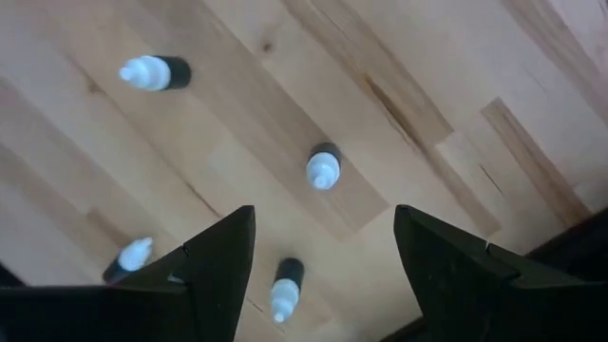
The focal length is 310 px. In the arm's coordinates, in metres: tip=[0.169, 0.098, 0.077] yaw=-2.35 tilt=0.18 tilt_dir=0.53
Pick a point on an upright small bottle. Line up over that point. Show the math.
Upright small bottle: at (323, 168)
Going straight down, the gripper lands at: (341, 172)
Error right in the picture ≈ -0.009 m
Error up in the picture ≈ 0.004 m
Picture right, in the arm's axes = (cos(yaw), sin(yaw)) = (cos(-2.35), sin(-2.35)) = (-0.703, -0.711)
Picture up, in the arm's axes = (-sin(yaw), cos(yaw)) = (0.711, -0.703)
Move = error right × picture right + error up × picture up = -0.009 × (-0.703, -0.711) + 0.004 × (0.711, -0.703) = (0.009, 0.004) m
New position = tip + move = (0.169, 0.098) + (0.009, 0.004) = (0.178, 0.102) m
Length of the move = √(0.009² + 0.004²) = 0.010 m
Lined up before the move (within 0.02 m)? 0.010 < 0.02, so yes
